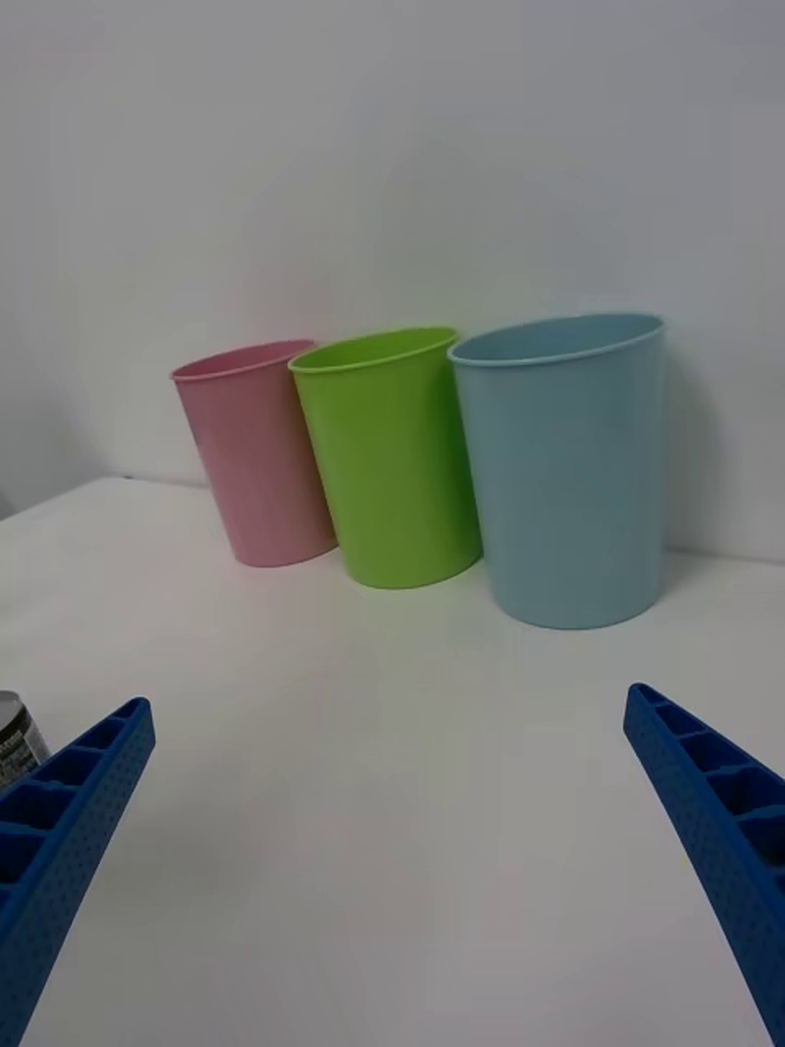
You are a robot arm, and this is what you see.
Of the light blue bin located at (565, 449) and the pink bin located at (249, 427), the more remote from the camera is the pink bin.
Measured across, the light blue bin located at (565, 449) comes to 15 centimetres.
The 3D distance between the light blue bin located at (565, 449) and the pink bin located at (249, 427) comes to 34 centimetres.
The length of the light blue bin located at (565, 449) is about 27 centimetres.
